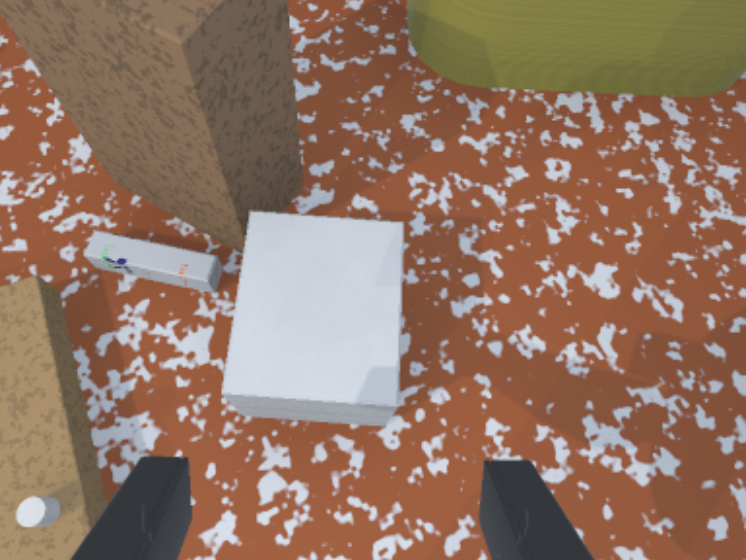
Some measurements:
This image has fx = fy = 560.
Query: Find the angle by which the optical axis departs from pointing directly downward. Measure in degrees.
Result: ~22 deg
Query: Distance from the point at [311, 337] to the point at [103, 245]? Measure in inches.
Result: ~4 inches
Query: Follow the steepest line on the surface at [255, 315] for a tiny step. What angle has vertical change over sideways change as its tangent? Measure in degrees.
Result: ~0 deg
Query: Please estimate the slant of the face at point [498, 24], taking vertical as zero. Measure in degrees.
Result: ~0 deg
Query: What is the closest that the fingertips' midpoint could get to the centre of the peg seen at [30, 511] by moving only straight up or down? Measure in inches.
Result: ~4 inches
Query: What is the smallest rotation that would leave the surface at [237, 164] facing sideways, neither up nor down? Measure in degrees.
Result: ~0 deg
